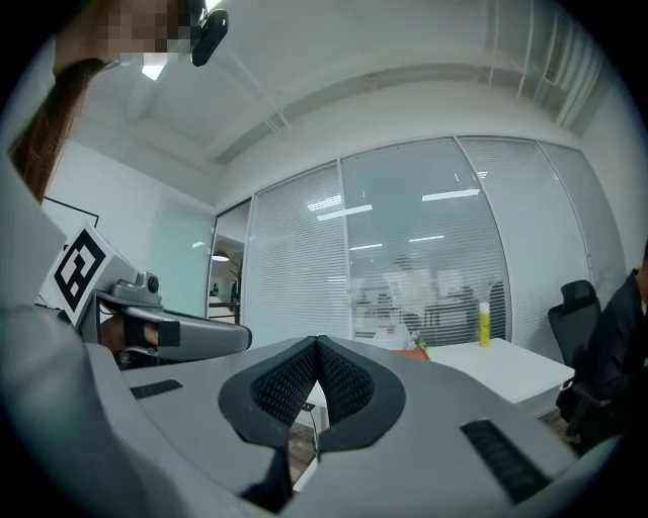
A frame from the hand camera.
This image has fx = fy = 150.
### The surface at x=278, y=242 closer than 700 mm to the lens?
no

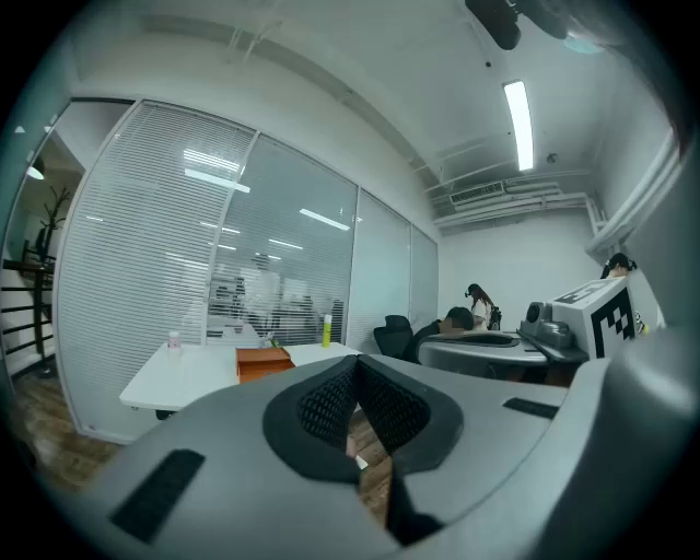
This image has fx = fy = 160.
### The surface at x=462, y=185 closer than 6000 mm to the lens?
yes

